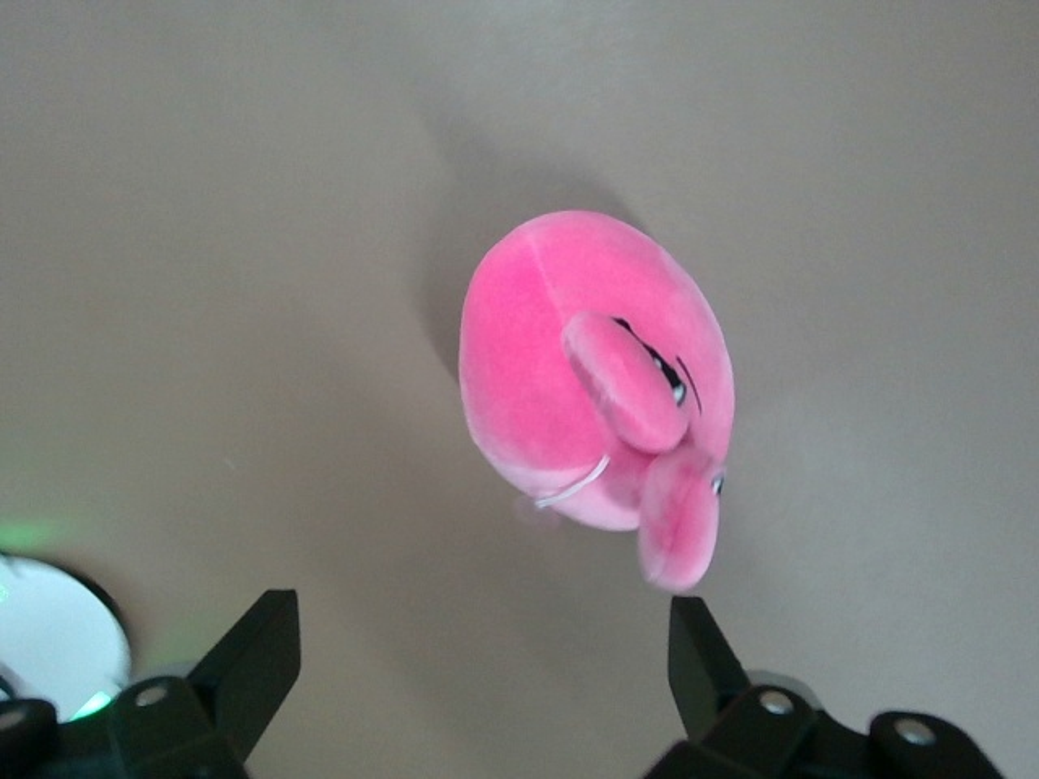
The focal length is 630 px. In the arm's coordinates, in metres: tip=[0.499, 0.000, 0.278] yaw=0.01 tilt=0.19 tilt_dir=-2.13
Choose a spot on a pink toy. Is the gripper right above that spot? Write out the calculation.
Pink toy: pixel (596, 372)
Going straight down, the gripper lands at: (534, 449)
Gap right in the image ≈ 0.029 m
Gap up in the image ≈ 0.051 m
Image right, in the arm's axes = (cos(yaw), sin(yaw)) = (cos(0.01), sin(0.01)) = (1.000, 0.010)
Image up, in the arm's axes = (-sin(yaw), cos(yaw)) = (-0.010, 1.000)
Move = gap right × image right + gap up × image up = 0.029 × (1.000, 0.010) + 0.051 × (-0.010, 1.000) = (0.028, 0.051) m
Goal = tip + move = (0.499, 0.000) + (0.028, 0.051) = (0.527, 0.051) m
Length of the move = √(0.028² + 0.051²) = 0.058 m
Lined up (within 0.02 m)? 0.058 ≥ 0.02, so no
